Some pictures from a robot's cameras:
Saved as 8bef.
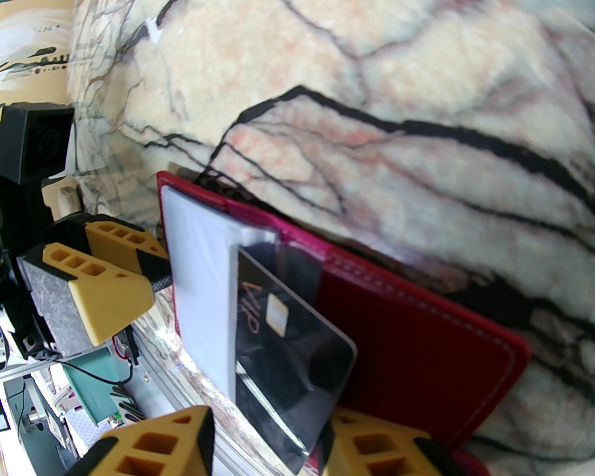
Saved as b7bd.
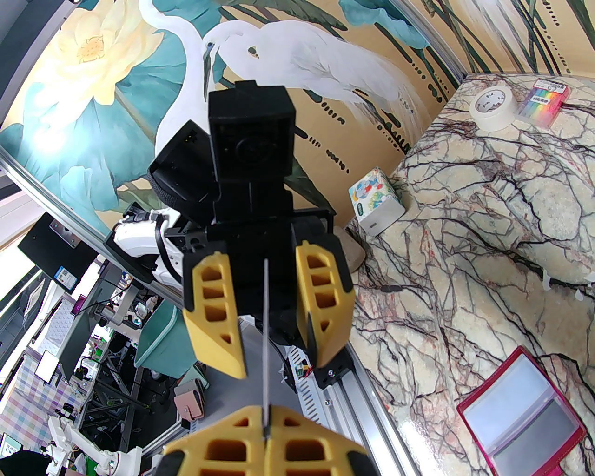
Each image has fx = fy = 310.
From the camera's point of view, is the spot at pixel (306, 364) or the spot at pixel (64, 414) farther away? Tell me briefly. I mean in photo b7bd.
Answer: The spot at pixel (64, 414) is deeper.
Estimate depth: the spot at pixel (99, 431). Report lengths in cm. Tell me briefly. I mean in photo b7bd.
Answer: The camera is 267.5 cm from the spot at pixel (99, 431).
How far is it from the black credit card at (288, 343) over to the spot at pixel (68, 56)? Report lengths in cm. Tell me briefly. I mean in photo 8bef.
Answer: The distance is about 73.2 cm.
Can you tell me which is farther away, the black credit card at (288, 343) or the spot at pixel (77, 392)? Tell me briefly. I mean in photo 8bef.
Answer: The spot at pixel (77, 392) is the more distant one.
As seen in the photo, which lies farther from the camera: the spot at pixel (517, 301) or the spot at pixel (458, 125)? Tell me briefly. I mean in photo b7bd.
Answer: The more distant is the spot at pixel (458, 125).
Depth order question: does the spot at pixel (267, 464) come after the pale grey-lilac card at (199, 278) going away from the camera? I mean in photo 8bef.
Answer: yes
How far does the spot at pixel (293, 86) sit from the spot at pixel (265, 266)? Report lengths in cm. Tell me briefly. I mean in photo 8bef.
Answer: Estimated: 5.4 cm.
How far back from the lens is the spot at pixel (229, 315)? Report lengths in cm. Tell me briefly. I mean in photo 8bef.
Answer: The camera is 11.1 cm from the spot at pixel (229, 315).
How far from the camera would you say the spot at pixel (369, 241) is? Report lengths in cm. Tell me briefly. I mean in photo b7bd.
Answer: About 61.7 cm from the camera.
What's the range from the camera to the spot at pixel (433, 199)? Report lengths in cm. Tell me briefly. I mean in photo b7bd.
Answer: It's about 51.8 cm away.
